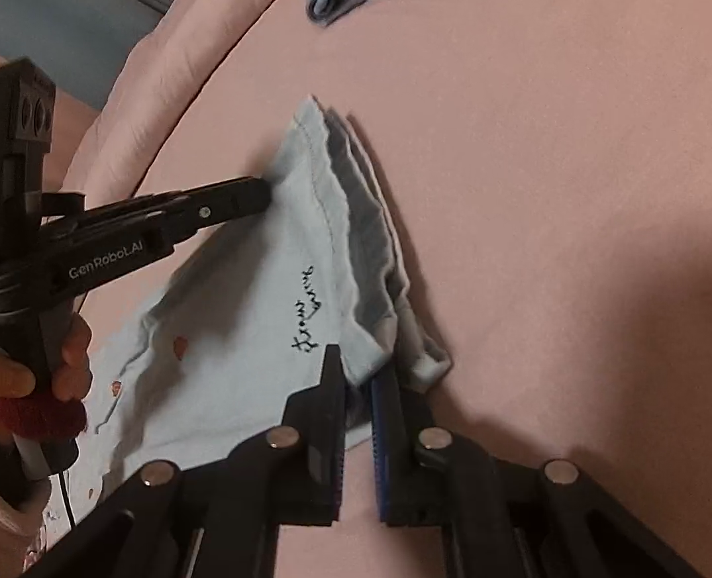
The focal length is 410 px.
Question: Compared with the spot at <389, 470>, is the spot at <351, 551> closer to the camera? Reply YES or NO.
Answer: NO

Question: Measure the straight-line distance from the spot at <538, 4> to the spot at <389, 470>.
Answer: about 19.5 centimeters

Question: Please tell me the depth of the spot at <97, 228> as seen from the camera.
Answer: about 14.3 centimeters

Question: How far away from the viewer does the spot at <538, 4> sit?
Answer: about 14.0 centimeters

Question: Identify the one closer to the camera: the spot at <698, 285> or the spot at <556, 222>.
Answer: the spot at <698, 285>

